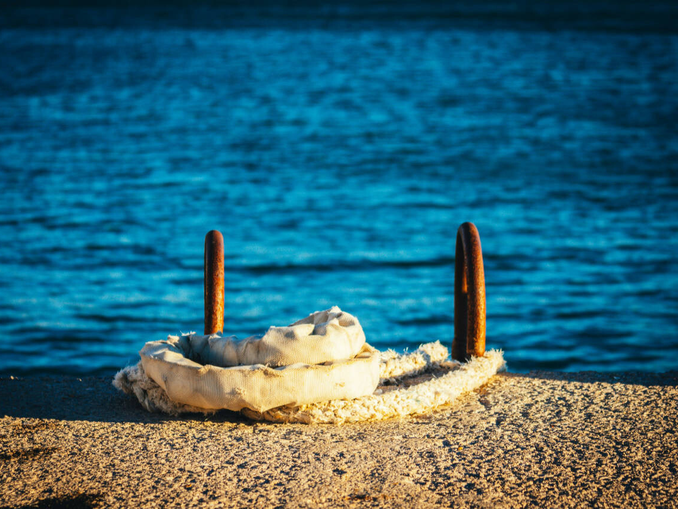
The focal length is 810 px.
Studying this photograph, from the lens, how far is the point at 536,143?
64.6 ft

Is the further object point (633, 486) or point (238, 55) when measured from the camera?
point (238, 55)

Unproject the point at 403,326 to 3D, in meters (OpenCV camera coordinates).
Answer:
(0.73, 0.81, 9.08)

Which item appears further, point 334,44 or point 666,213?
point 334,44

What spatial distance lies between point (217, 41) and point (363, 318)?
46.5 metres

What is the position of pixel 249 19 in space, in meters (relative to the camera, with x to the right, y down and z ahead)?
(-7.75, -20.19, 69.32)

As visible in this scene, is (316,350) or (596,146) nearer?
(316,350)

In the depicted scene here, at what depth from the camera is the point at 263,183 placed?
52.4 feet

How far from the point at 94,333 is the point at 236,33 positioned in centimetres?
5189

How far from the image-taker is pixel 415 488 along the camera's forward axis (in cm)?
320

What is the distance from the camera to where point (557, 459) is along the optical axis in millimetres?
3503

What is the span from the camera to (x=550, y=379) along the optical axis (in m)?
4.63

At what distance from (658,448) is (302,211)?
10543mm

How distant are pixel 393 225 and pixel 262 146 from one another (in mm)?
7565

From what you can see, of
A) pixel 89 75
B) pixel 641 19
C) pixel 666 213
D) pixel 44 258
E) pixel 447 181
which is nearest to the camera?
pixel 44 258

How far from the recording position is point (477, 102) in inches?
1045

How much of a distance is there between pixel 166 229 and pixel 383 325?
194 inches

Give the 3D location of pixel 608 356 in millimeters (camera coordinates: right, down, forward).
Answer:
(2865, 1085, 8611)

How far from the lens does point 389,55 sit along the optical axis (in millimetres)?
42331

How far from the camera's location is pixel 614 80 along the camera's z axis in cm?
3055

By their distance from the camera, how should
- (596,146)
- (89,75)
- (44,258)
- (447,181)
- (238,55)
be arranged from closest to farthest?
(44,258) → (447,181) → (596,146) → (89,75) → (238,55)

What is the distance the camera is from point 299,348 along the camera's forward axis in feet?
12.4

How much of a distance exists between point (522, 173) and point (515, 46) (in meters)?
31.2
